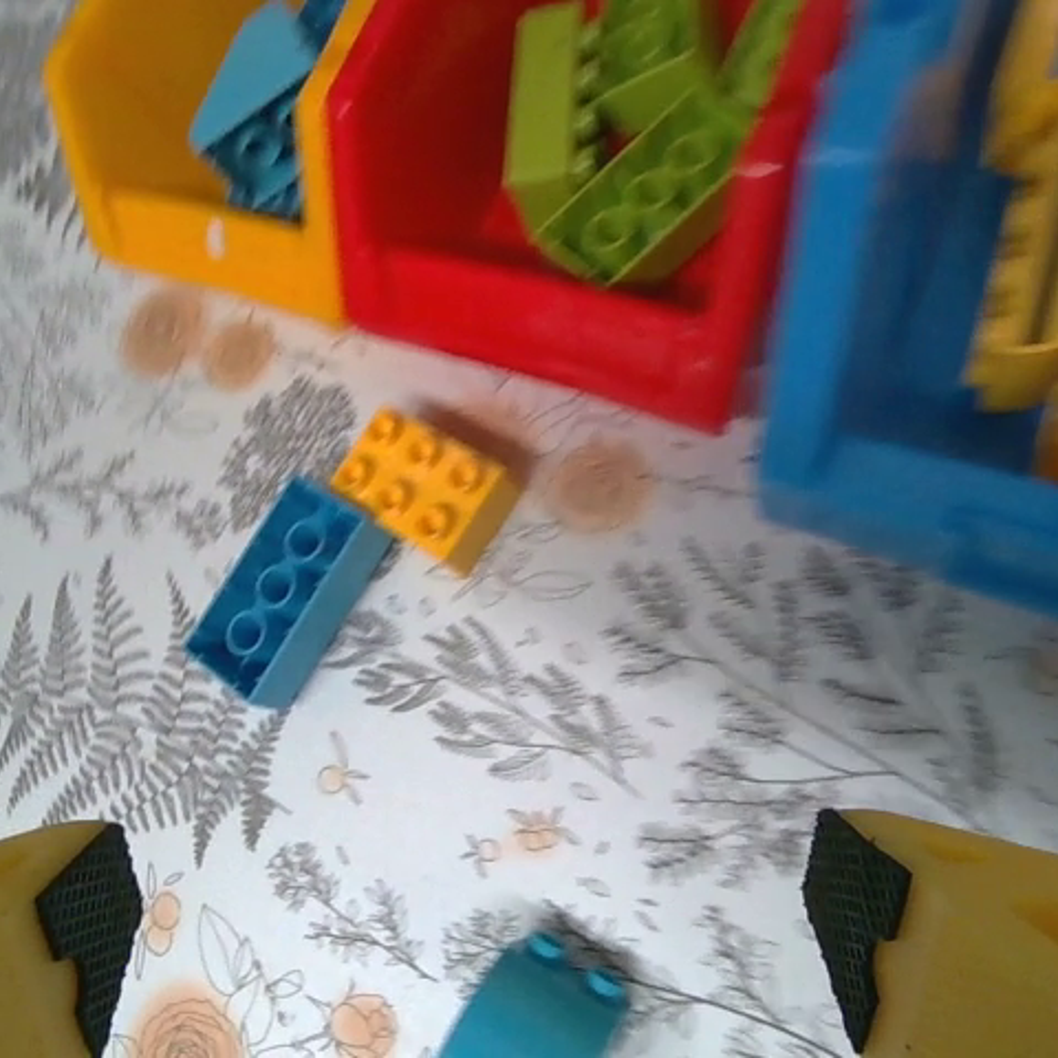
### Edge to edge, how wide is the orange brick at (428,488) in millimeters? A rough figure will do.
33

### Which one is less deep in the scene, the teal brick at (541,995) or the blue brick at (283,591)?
teal brick

